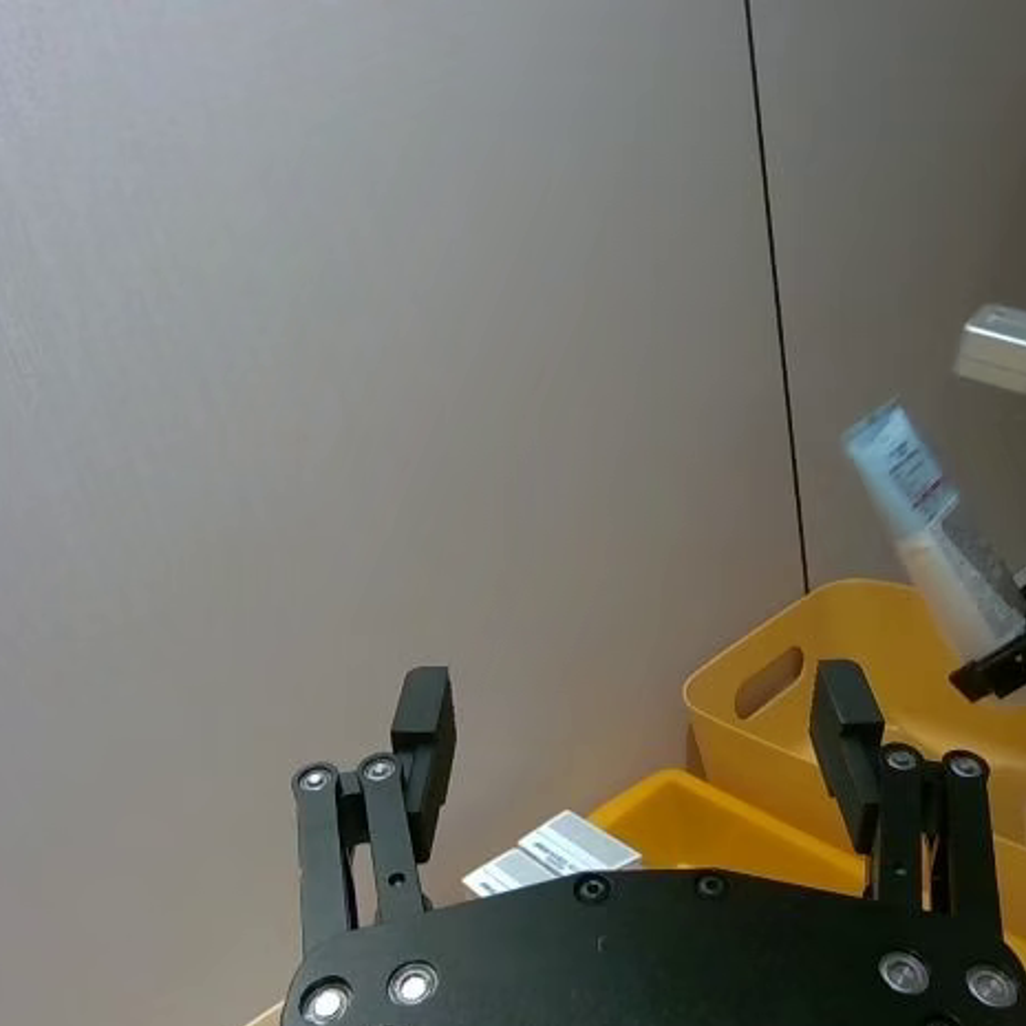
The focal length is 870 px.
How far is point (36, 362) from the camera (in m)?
0.312
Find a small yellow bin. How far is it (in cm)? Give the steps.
Position in the image: (674, 817)
Edges: (599, 809), (822, 840)
Apparent size = √((822 − 599)² + (840 − 809)²) = 225 px
Physical size ≈ 13.5 cm
Distance = focal length × physical size ÷ apparent size = 870 × 13.5 ÷ 225 = 52.2 cm
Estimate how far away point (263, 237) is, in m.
0.355
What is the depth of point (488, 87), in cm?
40.8
